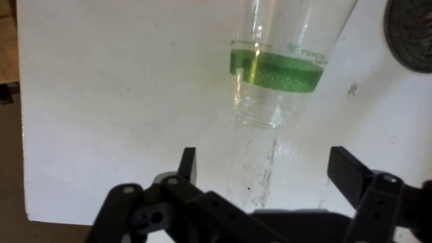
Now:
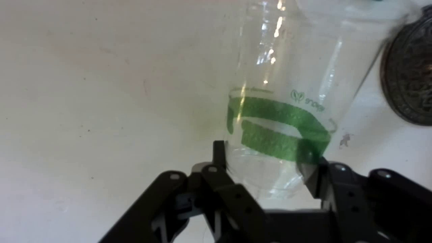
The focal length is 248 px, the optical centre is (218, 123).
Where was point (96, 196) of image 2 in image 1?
[135, 146]
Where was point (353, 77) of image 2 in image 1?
[358, 30]
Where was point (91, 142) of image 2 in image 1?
[129, 99]
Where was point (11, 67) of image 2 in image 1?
[60, 36]
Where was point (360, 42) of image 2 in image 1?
out of view
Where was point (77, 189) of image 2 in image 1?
[120, 140]
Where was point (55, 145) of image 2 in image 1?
[100, 103]
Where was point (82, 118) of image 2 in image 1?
[121, 79]
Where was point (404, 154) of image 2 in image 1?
[408, 100]
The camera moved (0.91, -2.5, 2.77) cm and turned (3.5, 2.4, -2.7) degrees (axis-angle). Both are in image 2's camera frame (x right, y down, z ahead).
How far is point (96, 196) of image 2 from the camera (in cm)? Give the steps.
In image 1: (135, 146)
Lens distortion: small
Corrected for the turn = (135, 146) rotated by (-3.5, -2.4, 2.7) degrees = (121, 158)
Shift in y = 158 - 196 = -38 px
Pixels from centre = 158 - 123 = 35 px
Depth = (focal length · move down - pixels from centre · move ahead) / shift = (248 · (-2.5) - 35 · 2.77) / (-38) = (-620 - 96.95) / (-38) = -716.95 / (-38) = 18.9 cm
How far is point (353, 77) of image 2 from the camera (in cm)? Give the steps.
In image 1: (358, 30)
Lens distortion: small
Corrected for the turn = (358, 30) rotated by (-3.5, -2.4, 2.7) degrees = (346, 55)
Shift in y = 55 - 77 = -22 px
Pixels from centre = 55 - 123 = -68 px
Depth = (focal length · move down - pixels from centre · move ahead) / shift = (248 · (-2.5) - (-68) · 2.77) / (-22) = (-620 - (-188.36)) / (-22) = -431.64 / (-22) = 19.6 cm
